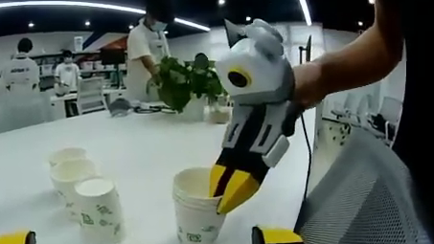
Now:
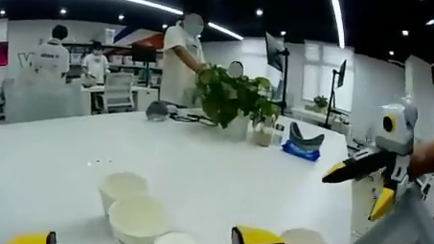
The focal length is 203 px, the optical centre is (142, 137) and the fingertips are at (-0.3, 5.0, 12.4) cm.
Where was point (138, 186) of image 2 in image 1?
[87, 165]
